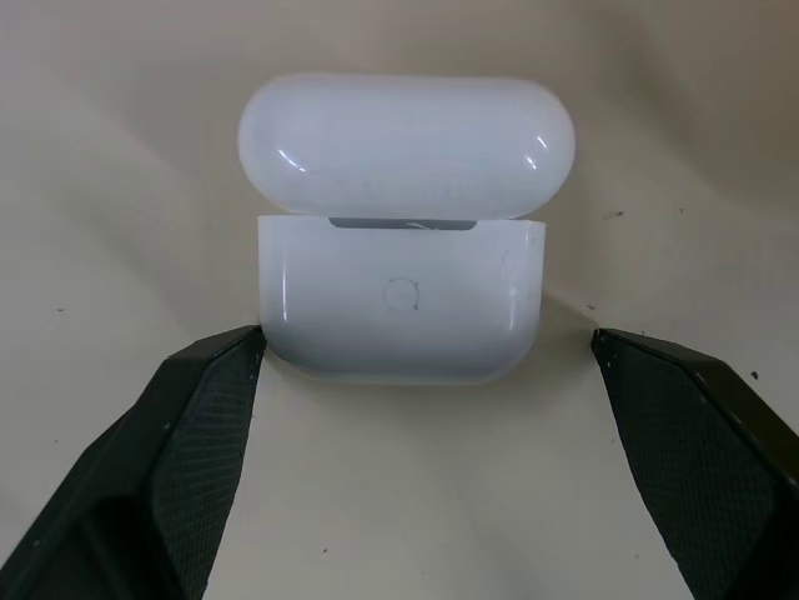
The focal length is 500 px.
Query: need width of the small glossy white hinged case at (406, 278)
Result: 5 cm
